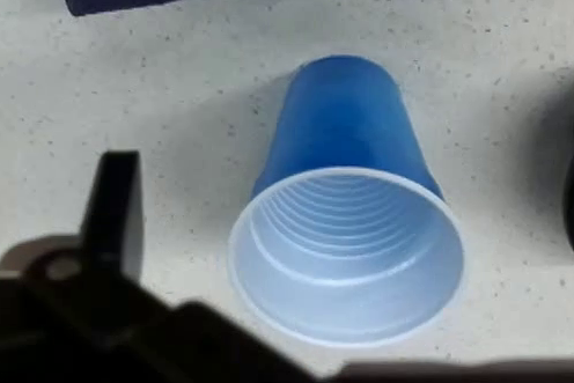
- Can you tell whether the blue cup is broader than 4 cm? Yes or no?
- yes
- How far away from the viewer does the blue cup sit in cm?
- 36.0 cm
